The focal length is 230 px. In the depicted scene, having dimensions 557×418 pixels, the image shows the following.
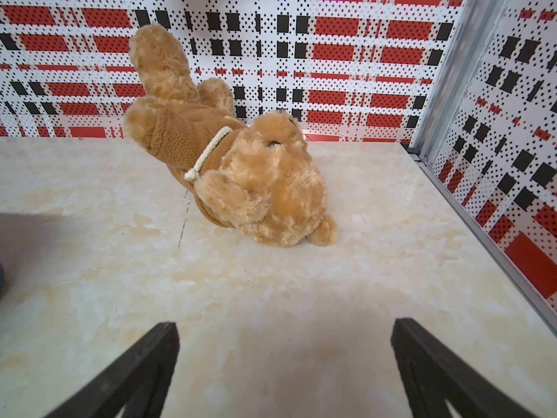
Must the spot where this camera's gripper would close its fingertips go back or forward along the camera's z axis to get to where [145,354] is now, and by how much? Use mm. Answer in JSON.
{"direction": "back", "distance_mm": 18}

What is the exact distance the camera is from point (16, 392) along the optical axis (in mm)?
166

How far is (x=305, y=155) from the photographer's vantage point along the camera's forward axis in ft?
0.752

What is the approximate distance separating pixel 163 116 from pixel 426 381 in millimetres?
233

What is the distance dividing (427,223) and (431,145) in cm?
21.3

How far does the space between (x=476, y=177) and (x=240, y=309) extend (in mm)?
395

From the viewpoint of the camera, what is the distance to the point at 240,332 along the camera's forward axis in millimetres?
203

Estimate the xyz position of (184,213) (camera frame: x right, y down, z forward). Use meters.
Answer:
(-0.124, 0.005, 0.312)

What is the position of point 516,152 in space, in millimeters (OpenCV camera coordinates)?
(311, -69, 303)

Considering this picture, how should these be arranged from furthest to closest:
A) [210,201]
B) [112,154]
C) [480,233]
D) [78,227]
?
[112,154] > [480,233] > [78,227] > [210,201]

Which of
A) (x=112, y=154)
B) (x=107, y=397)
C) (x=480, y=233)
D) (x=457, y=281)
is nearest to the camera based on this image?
(x=107, y=397)

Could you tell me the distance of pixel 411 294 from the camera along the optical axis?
23.6 cm

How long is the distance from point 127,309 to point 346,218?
0.846ft

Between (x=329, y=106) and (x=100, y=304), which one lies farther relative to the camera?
(x=329, y=106)

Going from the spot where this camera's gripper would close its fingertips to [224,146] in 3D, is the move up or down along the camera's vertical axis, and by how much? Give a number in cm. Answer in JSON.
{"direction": "up", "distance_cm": 10.6}

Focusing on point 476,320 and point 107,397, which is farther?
point 476,320

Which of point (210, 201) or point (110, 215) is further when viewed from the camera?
point (110, 215)

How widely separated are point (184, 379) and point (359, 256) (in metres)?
0.200

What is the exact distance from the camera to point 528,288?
10.71 inches

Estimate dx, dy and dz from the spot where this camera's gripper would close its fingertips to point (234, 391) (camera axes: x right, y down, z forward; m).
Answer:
(-0.034, 0.075, 0.078)

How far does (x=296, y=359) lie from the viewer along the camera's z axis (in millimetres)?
190

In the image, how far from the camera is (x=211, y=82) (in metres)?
0.369

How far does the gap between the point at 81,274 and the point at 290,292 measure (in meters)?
0.208

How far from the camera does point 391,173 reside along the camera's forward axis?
0.411 m

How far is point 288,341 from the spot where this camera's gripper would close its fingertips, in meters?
0.118

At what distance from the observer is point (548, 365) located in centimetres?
19.3

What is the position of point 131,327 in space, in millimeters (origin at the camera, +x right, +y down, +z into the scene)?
(-125, 94, 201)
